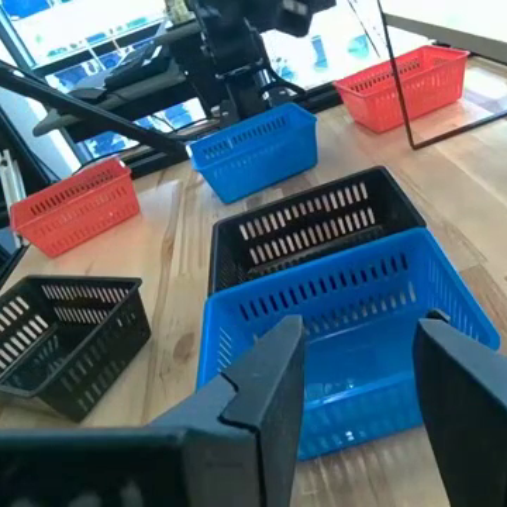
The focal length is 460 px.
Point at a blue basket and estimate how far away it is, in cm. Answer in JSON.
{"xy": [361, 293], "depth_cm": 31.4}
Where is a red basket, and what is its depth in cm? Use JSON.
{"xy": [79, 206], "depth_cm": 56.4}
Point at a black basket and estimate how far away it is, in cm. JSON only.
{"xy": [42, 351], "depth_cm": 39.5}
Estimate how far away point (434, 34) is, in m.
0.370
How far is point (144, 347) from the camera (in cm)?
37.3
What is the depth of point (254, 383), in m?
0.069
